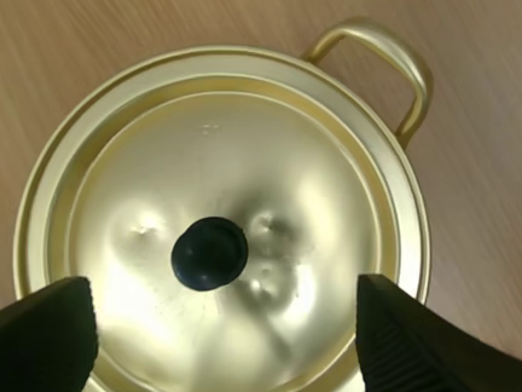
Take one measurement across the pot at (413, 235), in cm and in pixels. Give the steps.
Actual size ≈ 17.2 cm
Edge pixels: (13, 243), (429, 243)
Size in the image = 429 − 13 = 416 px
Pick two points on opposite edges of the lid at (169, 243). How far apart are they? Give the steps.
Actual size ≈ 17.2 cm
Edge pixels: (13, 243), (429, 243)
Size in the image = 429 − 13 = 416 px
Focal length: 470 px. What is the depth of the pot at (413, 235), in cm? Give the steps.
Depth = focal length × actual size ÷ size in the image = 470 × 17.2 ÷ 416 = 19.4 cm
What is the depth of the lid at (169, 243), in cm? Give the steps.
Depth = focal length × actual size ÷ size in the image = 470 × 17.2 ÷ 416 = 19.4 cm
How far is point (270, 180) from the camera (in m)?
0.196
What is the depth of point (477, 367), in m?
0.069
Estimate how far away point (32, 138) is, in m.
0.265
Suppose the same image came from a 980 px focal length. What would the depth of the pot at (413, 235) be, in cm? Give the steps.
Depth = focal length × actual size ÷ size in the image = 980 × 17.2 ÷ 416 = 40.5 cm
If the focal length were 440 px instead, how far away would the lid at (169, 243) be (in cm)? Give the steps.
Depth = focal length × actual size ÷ size in the image = 440 × 17.2 ÷ 416 = 18.2 cm
